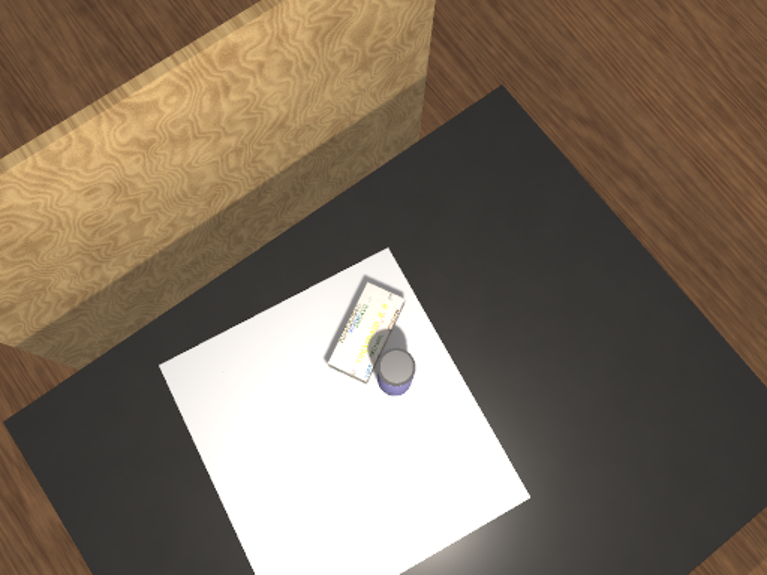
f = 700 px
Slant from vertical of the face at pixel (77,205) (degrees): 0
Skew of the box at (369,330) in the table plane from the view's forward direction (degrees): 24
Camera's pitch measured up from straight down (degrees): 15
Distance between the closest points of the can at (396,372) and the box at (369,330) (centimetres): 0.9
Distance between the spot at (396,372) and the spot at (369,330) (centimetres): 13.1
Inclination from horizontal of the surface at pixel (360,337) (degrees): 0
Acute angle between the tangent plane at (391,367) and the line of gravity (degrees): 90
